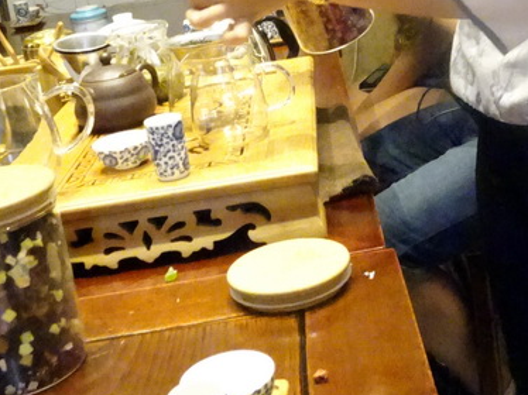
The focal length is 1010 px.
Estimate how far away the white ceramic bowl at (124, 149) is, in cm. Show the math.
Edges: (96, 157), (149, 145)
Real size ≈ 6.4 cm
Size in the image = √((149 - 96)² + (157 - 145)²) = 54 px
Distance = focal length × real size / size in the image = 1010 × 6.4 / 54 = 119.7 cm
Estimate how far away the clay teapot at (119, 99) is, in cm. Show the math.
Edges: (80, 84), (152, 84)
Real size ≈ 9.7 cm
Size in the image = 152 - 80 = 72 px
Distance = focal length × real size / size in the image = 1010 × 9.7 / 72 = 136.1 cm
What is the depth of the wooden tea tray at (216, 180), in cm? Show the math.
Edges: (59, 196), (319, 152)
Real size ≈ 28.4 cm
Size in the image = √((319 - 59)² + (196 - 152)²) = 264 px
Distance = focal length × real size / size in the image = 1010 × 28.4 / 264 = 108.7 cm
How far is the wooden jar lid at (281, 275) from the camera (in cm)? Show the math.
Edges: (228, 289), (351, 262)
Real size ≈ 11.7 cm
Size in the image = √((351 - 228)² + (289 - 262)²) = 126 px
Distance = focal length × real size / size in the image = 1010 × 11.7 / 126 = 93.8 cm
